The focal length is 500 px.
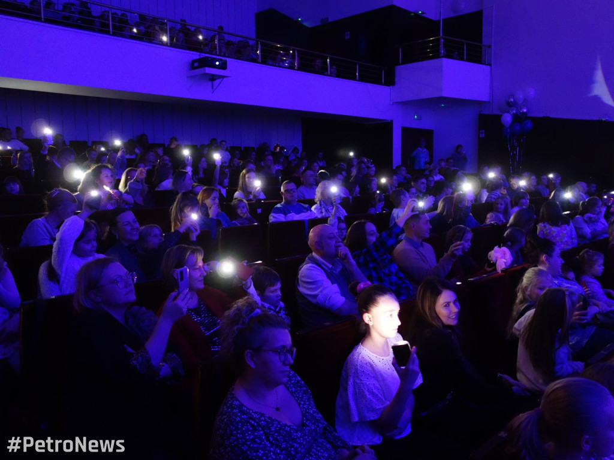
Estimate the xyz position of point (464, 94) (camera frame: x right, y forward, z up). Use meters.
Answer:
(3.28, 10.38, 2.82)

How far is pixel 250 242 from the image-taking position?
12.8ft

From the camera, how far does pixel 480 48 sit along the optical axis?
35.8ft

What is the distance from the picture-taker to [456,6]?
1089 centimetres

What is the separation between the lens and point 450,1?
11180 millimetres

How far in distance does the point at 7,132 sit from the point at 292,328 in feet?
21.0

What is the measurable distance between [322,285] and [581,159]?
29.8ft

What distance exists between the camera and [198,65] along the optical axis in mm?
7500

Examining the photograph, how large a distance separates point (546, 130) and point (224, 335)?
10210 millimetres

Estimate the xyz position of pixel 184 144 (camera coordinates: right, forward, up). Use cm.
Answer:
(-262, 1073, 185)

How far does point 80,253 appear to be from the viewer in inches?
98.6

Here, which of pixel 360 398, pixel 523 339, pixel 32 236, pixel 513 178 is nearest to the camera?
pixel 360 398

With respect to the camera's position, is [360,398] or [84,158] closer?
[360,398]

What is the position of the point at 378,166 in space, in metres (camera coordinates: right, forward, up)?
(1.62, 11.36, 1.45)

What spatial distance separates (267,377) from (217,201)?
2896 millimetres

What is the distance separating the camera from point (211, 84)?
796 centimetres

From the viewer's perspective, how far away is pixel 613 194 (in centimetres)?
612

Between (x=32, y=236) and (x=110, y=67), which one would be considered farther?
(x=110, y=67)

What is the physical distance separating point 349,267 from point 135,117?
839 centimetres

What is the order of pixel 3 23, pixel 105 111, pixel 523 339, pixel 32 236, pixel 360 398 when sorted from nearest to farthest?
pixel 360 398
pixel 523 339
pixel 32 236
pixel 3 23
pixel 105 111

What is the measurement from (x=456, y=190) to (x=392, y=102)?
4674 mm

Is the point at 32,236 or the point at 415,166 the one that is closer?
the point at 32,236

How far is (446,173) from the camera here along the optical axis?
9.21 meters
